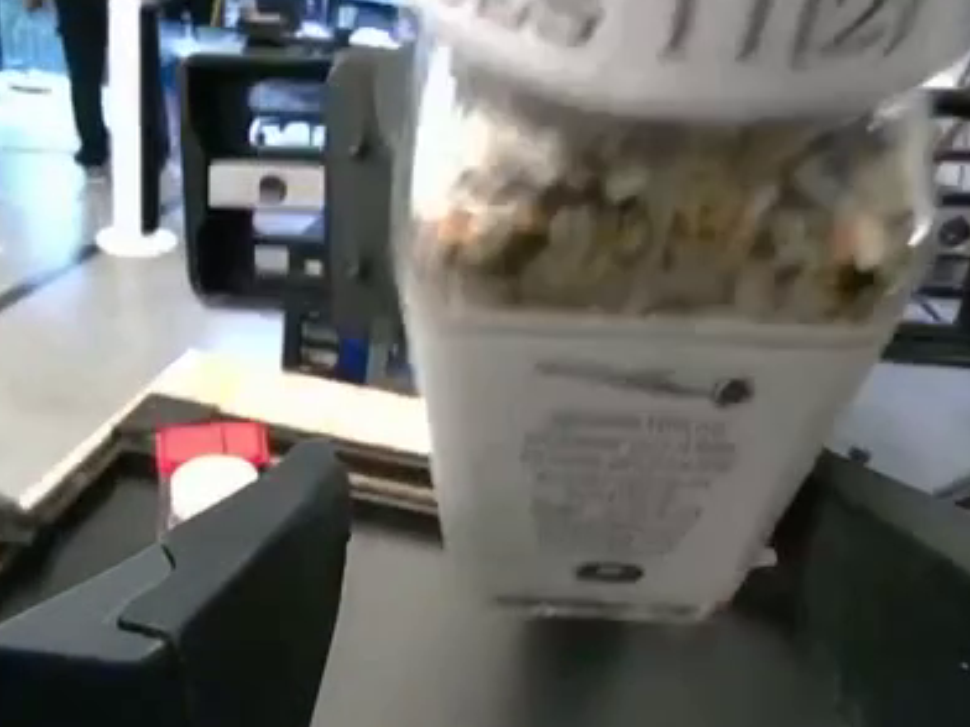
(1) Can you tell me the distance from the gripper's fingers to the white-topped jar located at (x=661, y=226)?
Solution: about 0.051 m
